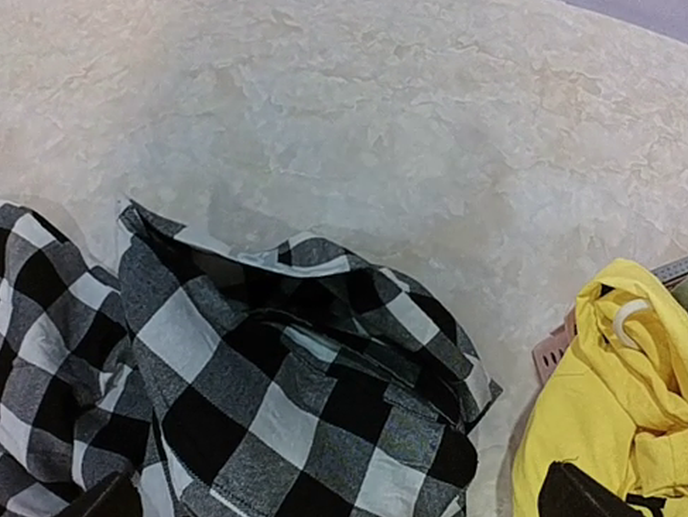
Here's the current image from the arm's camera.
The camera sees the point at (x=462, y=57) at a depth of 44.2 centimetres.
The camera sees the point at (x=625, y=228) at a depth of 38.0 centimetres.
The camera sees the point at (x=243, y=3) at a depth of 47.2 centimetres.
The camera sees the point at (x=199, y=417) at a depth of 23.3 centimetres.
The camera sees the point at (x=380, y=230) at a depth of 37.7 centimetres.
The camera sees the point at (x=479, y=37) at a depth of 45.3 centimetres.
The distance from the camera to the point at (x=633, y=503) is 19.9 centimetres.
